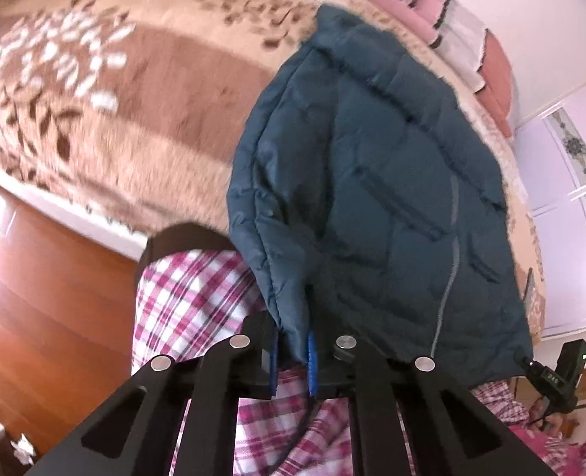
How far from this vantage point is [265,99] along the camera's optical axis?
187mm

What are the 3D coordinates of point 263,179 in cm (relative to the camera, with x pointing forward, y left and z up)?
(14.7, 1.7, 3.4)

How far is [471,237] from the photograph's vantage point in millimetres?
288

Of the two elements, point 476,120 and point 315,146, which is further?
point 476,120

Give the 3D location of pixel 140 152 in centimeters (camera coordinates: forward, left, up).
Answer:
(16.9, 11.9, 6.6)

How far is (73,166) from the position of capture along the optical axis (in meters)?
0.155

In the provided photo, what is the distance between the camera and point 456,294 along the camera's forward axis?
0.251m

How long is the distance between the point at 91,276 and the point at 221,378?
0.653 meters

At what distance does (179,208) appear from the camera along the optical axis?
0.187 metres

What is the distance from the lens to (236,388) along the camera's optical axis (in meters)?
0.067

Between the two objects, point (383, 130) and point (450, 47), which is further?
point (450, 47)

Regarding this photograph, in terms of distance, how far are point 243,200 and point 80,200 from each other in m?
0.229

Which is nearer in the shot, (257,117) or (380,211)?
(257,117)

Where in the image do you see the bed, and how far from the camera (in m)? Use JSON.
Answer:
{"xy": [99, 101], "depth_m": 0.153}

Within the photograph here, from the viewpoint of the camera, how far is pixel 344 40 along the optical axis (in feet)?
0.788

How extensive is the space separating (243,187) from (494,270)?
15.38 inches

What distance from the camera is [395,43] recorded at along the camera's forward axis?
283 mm

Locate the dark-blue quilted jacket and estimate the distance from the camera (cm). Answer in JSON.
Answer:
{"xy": [380, 181], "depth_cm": 22.1}

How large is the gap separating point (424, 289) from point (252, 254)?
0.189m
